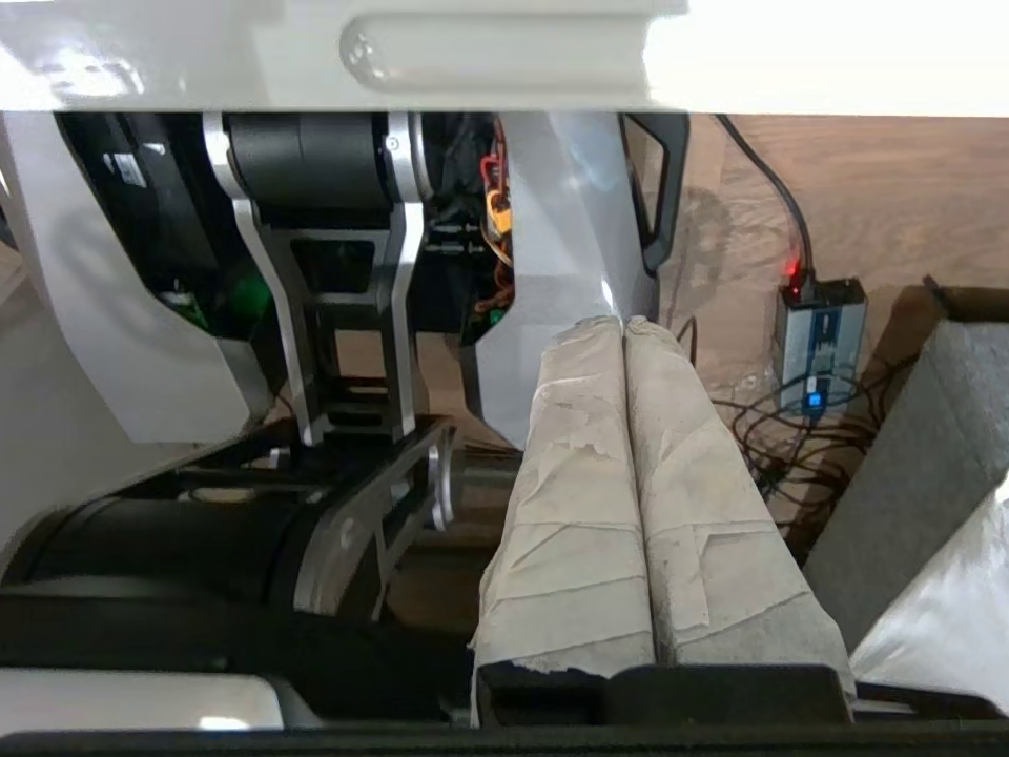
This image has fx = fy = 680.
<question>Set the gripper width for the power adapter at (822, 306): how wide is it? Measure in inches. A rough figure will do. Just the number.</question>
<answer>4</answer>
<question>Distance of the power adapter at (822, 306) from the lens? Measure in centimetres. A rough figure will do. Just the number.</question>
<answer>81</answer>
